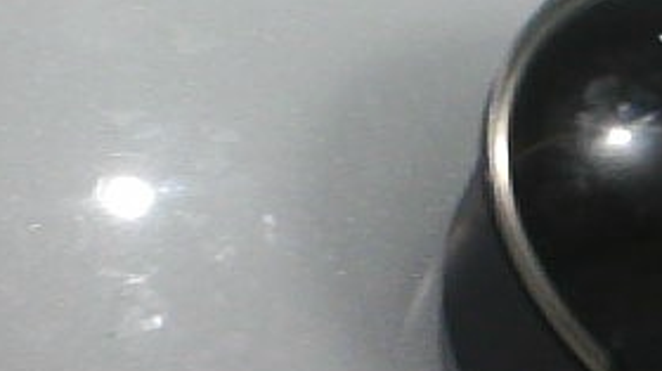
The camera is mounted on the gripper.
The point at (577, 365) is 8.6 centimeters above the table.
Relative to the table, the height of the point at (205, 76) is 0.0 centimeters.
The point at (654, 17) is 8.8 centimeters above the table.
